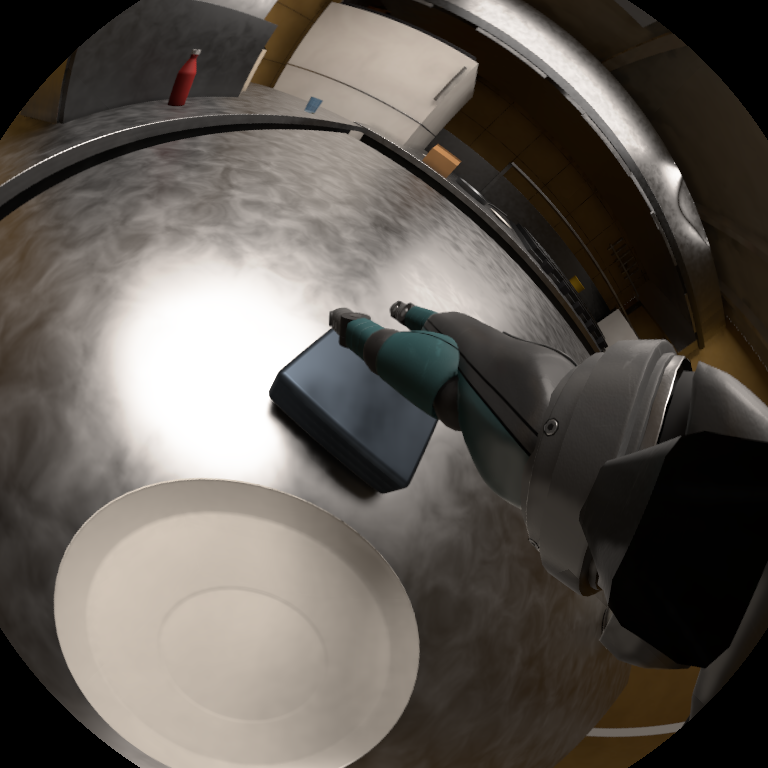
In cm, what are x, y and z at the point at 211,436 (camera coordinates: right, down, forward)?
(-12.4, 3.8, 16.8)

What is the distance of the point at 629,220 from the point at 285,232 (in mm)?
4451

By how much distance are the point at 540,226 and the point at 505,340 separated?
4000 millimetres

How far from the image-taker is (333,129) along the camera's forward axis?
3.647ft

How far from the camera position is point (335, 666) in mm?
119

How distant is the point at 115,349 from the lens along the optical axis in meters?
0.141

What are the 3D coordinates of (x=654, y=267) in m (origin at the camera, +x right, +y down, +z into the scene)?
(4.046, -1.742, 2.387)

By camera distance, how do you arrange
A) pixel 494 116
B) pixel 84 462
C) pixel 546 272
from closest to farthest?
pixel 84 462
pixel 546 272
pixel 494 116

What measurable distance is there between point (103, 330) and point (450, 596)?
15.46 inches

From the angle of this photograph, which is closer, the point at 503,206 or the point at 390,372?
the point at 390,372

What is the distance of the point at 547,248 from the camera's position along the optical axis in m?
2.998

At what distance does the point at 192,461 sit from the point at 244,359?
95mm

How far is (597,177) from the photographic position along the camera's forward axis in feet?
6.826

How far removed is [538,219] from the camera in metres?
2.757

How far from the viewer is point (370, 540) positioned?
197 millimetres

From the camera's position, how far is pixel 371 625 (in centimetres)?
14.9

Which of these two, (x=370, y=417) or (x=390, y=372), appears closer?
(x=390, y=372)

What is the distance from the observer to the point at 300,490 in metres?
0.188

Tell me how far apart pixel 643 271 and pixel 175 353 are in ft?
19.611

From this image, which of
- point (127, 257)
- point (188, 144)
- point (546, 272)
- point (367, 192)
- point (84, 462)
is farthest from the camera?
point (546, 272)

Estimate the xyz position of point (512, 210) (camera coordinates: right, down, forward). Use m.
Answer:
(1.671, -2.257, 2.796)

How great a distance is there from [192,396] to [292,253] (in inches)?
8.66

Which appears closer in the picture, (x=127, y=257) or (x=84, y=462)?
(x=84, y=462)
